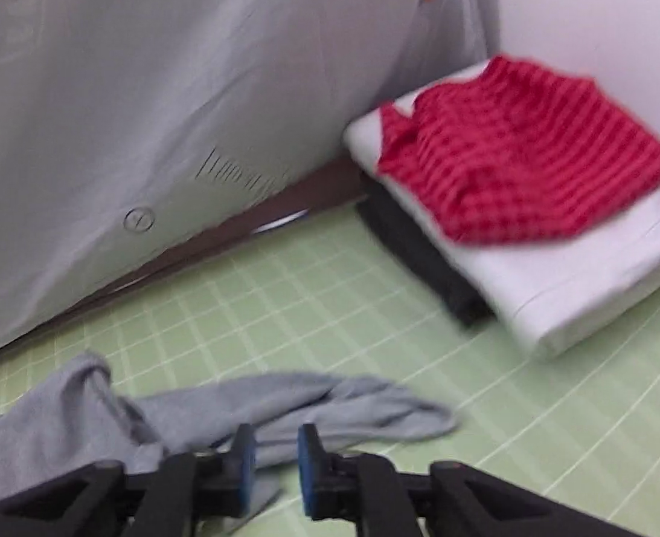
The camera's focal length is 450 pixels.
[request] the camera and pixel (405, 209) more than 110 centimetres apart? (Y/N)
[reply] N
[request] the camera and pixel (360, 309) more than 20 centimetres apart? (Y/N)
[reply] Y
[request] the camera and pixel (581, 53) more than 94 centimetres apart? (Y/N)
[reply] N
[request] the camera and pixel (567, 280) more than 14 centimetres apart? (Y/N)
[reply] Y
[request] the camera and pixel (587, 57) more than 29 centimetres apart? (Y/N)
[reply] Y
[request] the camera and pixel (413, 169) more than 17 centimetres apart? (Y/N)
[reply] Y
